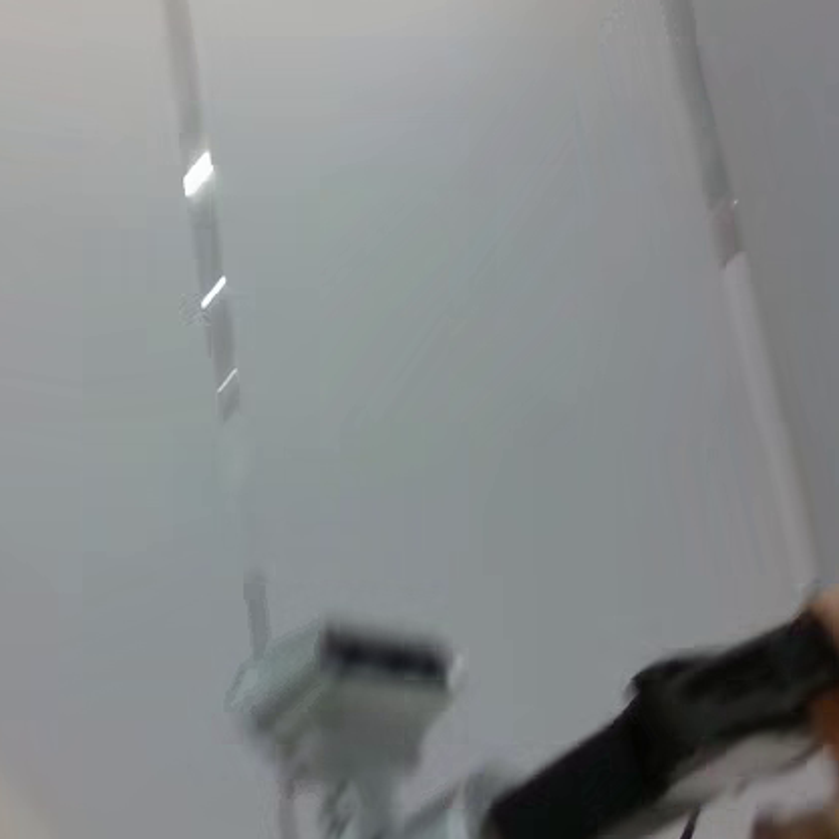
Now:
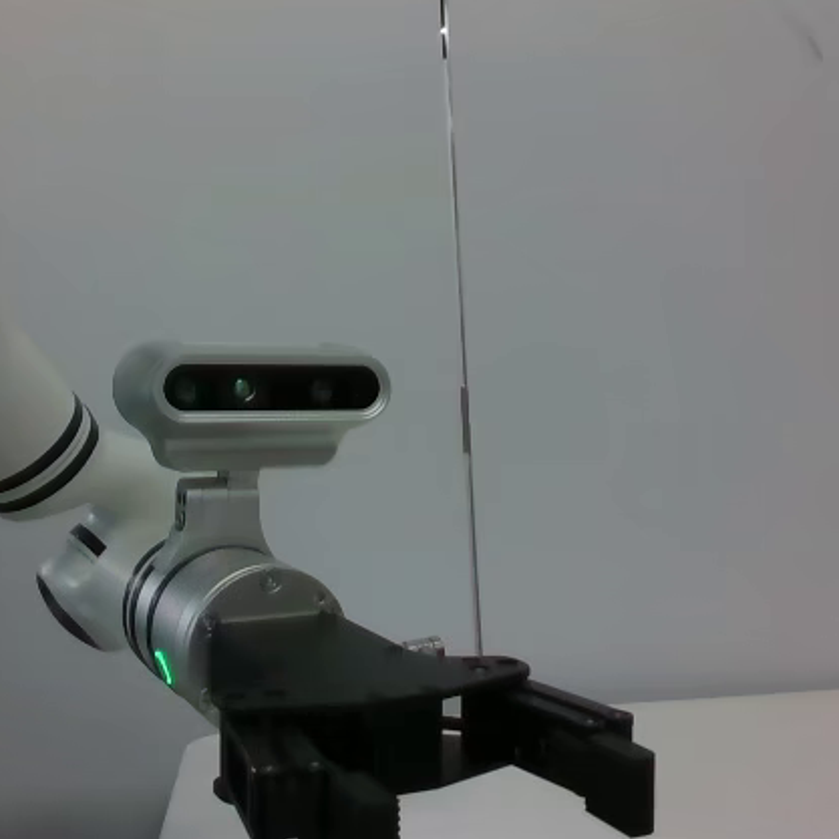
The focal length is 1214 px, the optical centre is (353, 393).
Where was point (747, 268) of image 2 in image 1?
[548, 616]
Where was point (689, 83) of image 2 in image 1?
[470, 455]
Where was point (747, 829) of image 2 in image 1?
out of view
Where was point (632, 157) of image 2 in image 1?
[430, 525]
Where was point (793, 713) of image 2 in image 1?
out of view
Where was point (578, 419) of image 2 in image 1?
[415, 783]
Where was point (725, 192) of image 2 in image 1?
[517, 548]
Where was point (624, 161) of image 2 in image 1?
[424, 529]
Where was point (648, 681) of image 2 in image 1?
out of view
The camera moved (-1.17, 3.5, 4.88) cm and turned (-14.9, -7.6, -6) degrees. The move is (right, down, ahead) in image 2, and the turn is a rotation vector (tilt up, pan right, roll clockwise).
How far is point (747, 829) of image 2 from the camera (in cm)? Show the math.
Match in image 1: out of view, so can't triangulate
Estimated depth ≈ 60.8 cm
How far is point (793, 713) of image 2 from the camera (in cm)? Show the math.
Match in image 1: out of view, so can't triangulate
Estimated depth ≈ 77.0 cm
